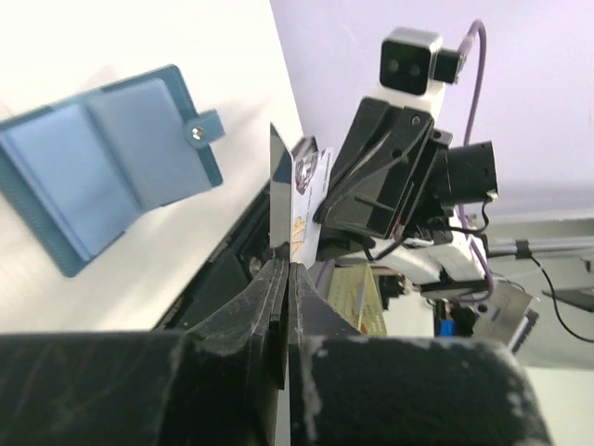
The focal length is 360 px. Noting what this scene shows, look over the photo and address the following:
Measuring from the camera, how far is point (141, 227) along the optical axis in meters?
0.313

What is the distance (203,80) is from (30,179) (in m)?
0.246

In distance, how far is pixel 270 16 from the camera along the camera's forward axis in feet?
2.011

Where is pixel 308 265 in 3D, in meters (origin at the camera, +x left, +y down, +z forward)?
(-0.005, 0.026, 0.245)

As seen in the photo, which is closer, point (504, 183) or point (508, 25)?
point (508, 25)

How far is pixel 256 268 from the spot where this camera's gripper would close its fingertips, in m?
0.344

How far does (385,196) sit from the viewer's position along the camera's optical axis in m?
0.278

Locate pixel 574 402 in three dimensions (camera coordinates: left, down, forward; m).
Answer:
(-1.751, 1.128, 2.305)

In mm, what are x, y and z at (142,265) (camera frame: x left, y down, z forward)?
(136, 33, 311)

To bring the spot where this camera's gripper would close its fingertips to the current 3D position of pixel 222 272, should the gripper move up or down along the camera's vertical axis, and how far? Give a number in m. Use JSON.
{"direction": "down", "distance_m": 0.037}

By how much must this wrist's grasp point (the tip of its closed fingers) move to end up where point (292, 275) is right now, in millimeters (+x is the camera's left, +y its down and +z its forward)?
(-2, 0, -28)

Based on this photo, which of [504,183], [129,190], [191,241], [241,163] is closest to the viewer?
[129,190]

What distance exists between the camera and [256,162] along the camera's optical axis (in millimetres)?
527

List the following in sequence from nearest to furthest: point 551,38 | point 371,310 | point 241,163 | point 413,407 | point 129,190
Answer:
point 413,407 → point 129,190 → point 241,163 → point 551,38 → point 371,310

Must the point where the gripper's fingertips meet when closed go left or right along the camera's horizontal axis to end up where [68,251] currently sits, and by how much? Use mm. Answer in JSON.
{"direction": "left", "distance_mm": 154}

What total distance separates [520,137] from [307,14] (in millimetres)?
458

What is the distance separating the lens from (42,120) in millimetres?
231

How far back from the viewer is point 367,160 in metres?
0.254

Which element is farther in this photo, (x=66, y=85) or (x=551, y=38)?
(x=551, y=38)

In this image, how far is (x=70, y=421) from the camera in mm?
29

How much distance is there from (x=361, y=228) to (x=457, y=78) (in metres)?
0.135

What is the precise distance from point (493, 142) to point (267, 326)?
756mm

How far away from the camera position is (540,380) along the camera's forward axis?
246.0 cm

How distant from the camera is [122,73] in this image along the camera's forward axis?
30.4 centimetres

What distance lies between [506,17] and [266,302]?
0.690m

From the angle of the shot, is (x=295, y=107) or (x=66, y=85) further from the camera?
(x=295, y=107)

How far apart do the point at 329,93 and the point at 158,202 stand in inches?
19.90
